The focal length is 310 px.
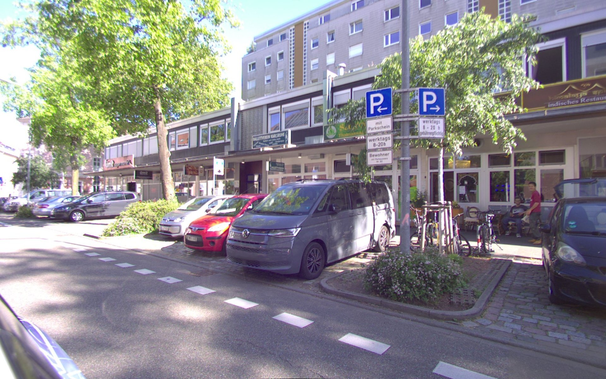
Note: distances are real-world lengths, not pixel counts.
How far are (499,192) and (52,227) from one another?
65.0 feet

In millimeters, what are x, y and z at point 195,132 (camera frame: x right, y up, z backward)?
(-7982, 4181, -24371)

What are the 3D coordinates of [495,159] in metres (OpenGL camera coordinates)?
(7.83, 1.13, -12.53)

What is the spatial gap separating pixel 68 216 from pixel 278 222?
17276 mm

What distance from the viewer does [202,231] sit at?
7855mm

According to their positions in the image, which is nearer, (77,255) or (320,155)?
(77,255)

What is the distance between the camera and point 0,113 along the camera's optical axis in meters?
21.4

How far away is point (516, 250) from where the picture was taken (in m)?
7.91

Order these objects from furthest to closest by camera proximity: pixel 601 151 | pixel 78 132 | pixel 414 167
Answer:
pixel 414 167
pixel 78 132
pixel 601 151

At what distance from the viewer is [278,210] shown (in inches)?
254

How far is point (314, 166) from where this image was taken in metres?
18.0

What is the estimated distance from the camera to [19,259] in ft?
24.4

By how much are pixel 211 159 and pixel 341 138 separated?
910cm

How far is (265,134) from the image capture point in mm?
19205

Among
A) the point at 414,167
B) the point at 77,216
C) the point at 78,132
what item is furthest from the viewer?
the point at 414,167

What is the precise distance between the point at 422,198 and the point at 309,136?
23.0ft

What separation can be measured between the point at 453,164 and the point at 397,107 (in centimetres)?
908

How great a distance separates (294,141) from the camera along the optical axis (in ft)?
58.2

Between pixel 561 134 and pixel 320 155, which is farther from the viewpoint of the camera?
pixel 320 155

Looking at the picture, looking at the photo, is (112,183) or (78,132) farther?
(112,183)

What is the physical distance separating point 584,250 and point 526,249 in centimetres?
453

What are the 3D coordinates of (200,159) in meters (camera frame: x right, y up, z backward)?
(-7.26, 2.05, -23.49)

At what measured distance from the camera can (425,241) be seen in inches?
356
